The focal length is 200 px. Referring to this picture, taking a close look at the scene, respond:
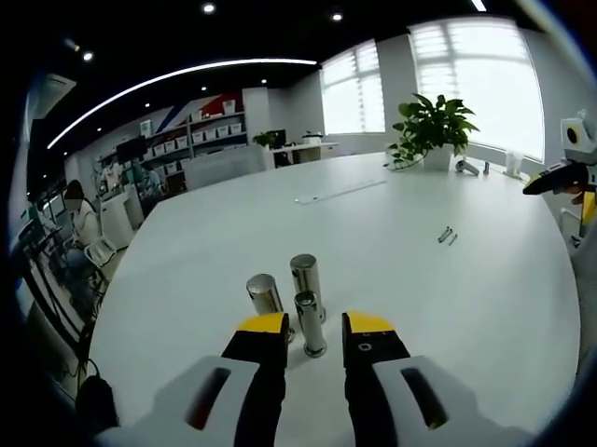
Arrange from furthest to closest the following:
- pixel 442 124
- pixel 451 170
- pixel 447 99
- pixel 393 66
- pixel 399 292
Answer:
pixel 393 66, pixel 447 99, pixel 451 170, pixel 442 124, pixel 399 292

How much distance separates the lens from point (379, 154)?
1.242m

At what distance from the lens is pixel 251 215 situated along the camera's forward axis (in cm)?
41.3

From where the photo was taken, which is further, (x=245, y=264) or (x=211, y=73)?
(x=211, y=73)

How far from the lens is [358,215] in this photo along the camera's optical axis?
362mm

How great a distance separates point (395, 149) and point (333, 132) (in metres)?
3.456

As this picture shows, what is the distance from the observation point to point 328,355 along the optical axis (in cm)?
13.0

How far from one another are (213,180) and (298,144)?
2.931 m

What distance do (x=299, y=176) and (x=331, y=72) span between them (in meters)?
3.928

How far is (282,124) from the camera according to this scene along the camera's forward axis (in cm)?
499.0

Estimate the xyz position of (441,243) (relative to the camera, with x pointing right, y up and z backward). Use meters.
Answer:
(0.191, -0.024, -0.246)

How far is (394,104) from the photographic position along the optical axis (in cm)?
231.7

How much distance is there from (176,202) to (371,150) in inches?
122.50

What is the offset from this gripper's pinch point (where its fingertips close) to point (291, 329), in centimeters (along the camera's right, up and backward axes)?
(-2.2, -3.0, -3.9)

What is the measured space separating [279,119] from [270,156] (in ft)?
9.776

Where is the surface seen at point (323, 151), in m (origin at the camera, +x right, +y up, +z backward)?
(0.180, 1.268, -3.117)

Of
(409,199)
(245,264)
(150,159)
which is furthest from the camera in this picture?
(150,159)

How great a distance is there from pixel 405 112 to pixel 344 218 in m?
0.747

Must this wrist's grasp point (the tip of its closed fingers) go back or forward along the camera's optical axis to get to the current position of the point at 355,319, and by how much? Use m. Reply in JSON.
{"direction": "back", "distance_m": 0.018}

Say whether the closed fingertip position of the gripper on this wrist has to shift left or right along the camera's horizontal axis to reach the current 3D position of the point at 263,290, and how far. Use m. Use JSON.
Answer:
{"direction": "left", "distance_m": 0.035}

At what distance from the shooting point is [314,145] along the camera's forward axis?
3095mm

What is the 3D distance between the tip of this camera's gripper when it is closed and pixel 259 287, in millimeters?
43

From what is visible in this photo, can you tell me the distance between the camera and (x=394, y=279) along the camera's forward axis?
0.199 meters

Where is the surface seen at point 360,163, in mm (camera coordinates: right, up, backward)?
(236, 314, -913)

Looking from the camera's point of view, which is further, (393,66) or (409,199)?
(393,66)

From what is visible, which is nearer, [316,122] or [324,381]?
[324,381]

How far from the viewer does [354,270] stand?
222mm
